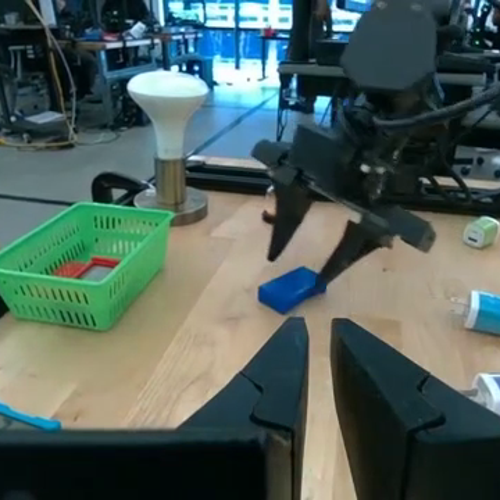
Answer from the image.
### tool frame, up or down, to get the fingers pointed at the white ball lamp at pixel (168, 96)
up

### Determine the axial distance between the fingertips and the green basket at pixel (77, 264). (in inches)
12.5 inches

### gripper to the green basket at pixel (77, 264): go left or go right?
left

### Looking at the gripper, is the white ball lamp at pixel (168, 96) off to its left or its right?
left

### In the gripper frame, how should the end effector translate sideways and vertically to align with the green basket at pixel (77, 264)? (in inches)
8.2 inches to the left and 4.2 inches down

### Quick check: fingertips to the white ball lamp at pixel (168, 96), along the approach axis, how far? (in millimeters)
428 millimeters

